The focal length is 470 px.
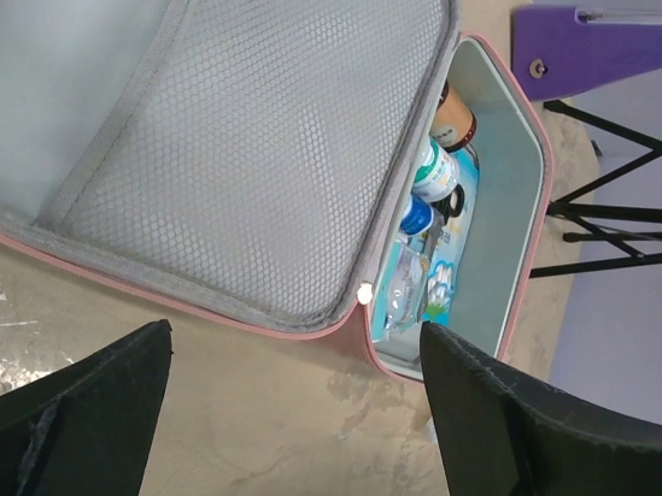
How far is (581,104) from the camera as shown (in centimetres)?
78.3

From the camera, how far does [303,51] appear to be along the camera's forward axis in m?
0.25

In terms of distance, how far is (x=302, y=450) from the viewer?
38.2cm

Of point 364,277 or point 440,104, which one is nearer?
point 364,277

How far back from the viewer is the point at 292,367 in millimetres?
361

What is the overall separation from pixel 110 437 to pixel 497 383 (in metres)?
0.08

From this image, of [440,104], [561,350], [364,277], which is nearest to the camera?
[364,277]

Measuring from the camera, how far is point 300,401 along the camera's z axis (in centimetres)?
37.3

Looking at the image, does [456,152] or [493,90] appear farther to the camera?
[456,152]

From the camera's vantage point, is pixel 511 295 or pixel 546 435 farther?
pixel 511 295

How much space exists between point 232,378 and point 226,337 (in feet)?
0.10

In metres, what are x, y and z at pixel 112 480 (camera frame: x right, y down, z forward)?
(-0.048, 0.052, 0.101)

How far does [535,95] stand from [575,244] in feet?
1.30

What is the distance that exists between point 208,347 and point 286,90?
16.6 centimetres

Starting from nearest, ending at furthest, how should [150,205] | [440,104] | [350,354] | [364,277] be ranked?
[150,205], [364,277], [440,104], [350,354]

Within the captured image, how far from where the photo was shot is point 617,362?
80.6 centimetres

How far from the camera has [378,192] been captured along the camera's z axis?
0.28 meters

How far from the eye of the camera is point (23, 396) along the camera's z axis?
3.34 inches

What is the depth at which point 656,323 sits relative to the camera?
2.604 ft

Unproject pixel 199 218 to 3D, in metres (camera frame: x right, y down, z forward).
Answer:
(-0.064, -0.014, 0.226)

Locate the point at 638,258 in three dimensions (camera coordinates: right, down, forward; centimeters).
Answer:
(36.4, 1.2, 55.9)

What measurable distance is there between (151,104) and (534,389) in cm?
19.1

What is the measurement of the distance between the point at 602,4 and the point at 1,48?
26.63 inches
